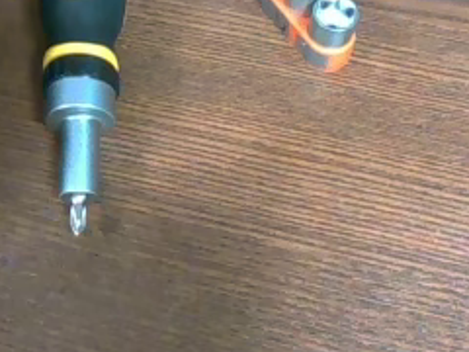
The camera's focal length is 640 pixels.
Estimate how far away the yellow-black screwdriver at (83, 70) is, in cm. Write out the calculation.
Actual span ≈ 2.3 cm
Opposite edges: (43, 70), (118, 70)
Span in the image = 118 - 43 = 75 px
Depth = focal length · actual span / span in the image = 640 · 2.3 / 75 = 19.6 cm
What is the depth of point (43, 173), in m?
0.207
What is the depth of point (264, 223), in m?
0.201
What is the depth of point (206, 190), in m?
0.206
